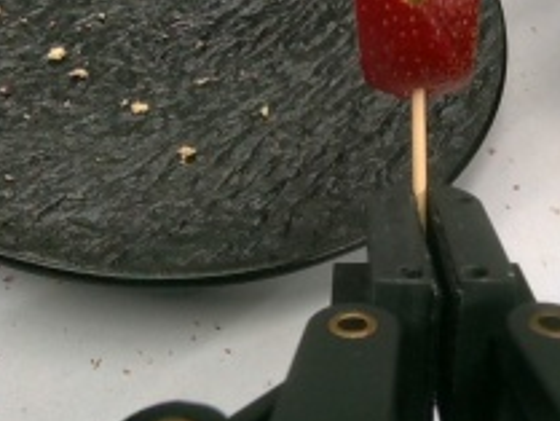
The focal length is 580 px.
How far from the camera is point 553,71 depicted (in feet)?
0.70

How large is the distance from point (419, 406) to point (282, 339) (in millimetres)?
77

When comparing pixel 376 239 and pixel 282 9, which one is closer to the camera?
pixel 376 239

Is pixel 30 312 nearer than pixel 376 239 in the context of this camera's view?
No

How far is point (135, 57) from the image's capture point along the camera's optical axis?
180mm

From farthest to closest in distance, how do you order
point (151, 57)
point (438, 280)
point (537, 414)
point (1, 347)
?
point (151, 57) → point (1, 347) → point (438, 280) → point (537, 414)

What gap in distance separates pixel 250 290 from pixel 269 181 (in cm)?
3.0

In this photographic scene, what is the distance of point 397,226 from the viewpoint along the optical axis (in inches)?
3.59

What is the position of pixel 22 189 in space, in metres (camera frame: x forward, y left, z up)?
(0.147, 0.060, 0.005)

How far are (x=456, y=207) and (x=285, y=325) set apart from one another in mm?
75

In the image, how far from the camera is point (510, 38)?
21.7cm

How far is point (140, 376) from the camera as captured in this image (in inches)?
5.78

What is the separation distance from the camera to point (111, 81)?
0.17m

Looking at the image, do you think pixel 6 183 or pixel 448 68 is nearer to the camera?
pixel 448 68

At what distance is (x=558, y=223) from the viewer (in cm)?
18.0

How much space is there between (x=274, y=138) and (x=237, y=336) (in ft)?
0.18

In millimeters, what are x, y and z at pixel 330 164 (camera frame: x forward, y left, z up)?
(163, -15, 13)

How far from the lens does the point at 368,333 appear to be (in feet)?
0.23

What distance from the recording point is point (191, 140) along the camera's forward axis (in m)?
0.17

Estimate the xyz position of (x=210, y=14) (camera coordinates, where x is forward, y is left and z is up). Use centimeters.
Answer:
(19.2, 2.2, 6.4)

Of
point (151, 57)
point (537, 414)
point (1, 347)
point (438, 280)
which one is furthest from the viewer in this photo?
point (151, 57)

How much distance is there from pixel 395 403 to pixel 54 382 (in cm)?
10.7

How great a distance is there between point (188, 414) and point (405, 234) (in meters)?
0.04
